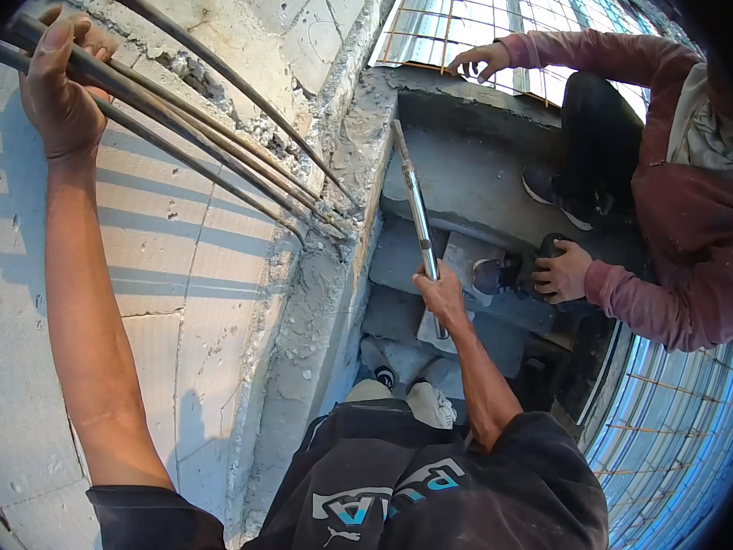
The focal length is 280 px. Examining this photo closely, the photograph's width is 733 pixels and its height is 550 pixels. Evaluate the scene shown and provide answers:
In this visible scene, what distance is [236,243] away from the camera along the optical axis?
44.1 centimetres

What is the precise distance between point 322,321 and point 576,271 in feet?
1.84

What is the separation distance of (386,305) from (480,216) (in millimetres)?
540

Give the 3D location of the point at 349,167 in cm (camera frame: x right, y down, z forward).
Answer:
(-3.9, -26.7, 66.5)

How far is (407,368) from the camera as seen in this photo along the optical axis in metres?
1.27

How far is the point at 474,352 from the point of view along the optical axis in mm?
424

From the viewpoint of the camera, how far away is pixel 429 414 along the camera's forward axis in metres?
0.64

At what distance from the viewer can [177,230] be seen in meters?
0.30

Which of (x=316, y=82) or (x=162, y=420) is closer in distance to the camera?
(x=162, y=420)

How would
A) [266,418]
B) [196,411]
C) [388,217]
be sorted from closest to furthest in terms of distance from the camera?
[196,411]
[266,418]
[388,217]

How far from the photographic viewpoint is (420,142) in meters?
0.78

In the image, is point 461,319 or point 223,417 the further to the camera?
point 223,417

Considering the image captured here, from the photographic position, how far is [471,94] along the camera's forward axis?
1.977 ft

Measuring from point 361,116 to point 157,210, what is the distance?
0.58 meters

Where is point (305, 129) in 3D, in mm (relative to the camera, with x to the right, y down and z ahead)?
(-128, -317, 543)

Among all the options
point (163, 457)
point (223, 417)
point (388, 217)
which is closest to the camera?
point (163, 457)

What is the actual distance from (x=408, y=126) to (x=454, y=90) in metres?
0.21

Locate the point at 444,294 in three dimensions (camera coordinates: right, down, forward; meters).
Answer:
(0.136, 0.033, 0.473)

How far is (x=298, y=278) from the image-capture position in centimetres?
67.0

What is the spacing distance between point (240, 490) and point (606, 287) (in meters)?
1.04

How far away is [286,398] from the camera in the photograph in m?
0.67

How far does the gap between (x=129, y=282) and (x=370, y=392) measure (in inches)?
32.55
